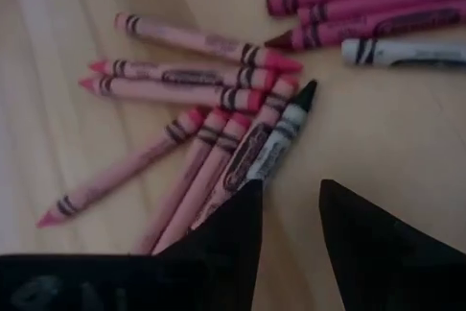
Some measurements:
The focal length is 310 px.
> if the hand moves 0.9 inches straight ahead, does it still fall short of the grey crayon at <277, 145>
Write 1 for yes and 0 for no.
0
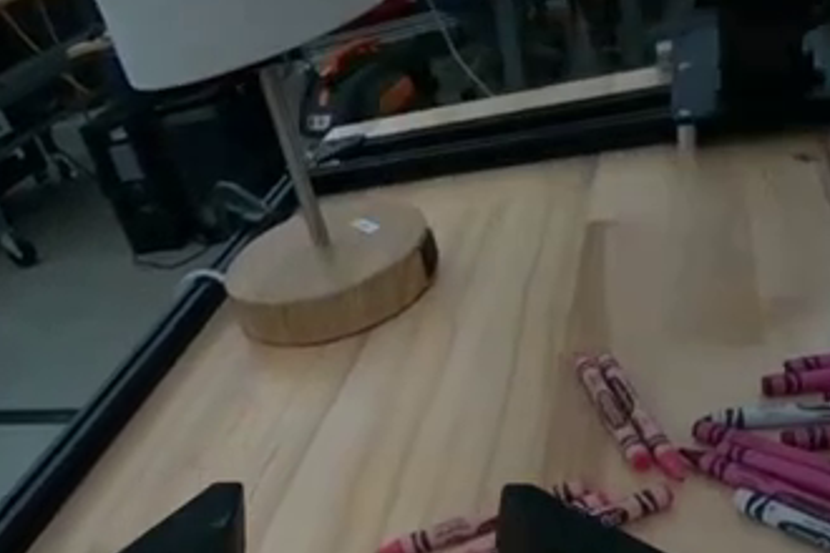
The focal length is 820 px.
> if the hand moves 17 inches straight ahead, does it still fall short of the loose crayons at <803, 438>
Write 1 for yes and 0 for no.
0
